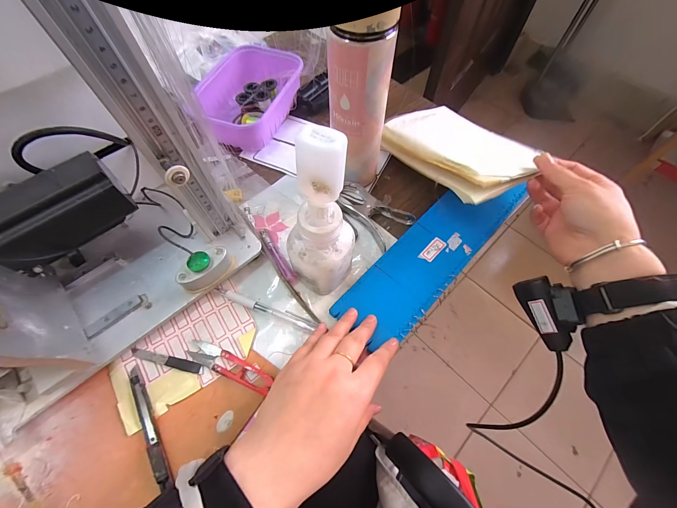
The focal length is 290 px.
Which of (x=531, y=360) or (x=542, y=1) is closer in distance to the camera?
(x=531, y=360)

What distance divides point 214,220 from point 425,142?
0.28 m

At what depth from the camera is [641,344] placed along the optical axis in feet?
0.75

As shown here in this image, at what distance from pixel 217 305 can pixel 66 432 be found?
7.06 inches

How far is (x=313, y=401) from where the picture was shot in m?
0.23

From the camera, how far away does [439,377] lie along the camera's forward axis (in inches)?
36.49

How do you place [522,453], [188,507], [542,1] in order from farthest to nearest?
[542,1], [522,453], [188,507]

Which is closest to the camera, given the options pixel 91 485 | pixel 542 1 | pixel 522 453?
pixel 91 485

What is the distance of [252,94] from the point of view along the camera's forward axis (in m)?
0.46

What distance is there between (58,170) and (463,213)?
439 mm

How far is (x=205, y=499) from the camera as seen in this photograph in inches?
7.27

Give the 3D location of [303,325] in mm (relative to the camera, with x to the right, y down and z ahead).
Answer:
(-38, 79, 324)

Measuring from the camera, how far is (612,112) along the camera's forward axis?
4.216 feet

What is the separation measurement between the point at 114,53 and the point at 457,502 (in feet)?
1.66

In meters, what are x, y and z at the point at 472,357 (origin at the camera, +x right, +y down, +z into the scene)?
(0.432, 0.333, 0.946)

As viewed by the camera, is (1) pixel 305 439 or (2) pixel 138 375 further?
(2) pixel 138 375

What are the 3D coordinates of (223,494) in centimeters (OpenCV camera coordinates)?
(-7.4, 15.4, 18.8)

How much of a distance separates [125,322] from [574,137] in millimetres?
1772

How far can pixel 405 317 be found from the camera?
12.76 inches

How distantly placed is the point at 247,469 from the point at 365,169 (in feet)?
1.09

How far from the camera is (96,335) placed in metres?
0.31

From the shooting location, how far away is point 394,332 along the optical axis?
1.037 ft

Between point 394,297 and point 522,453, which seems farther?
point 522,453
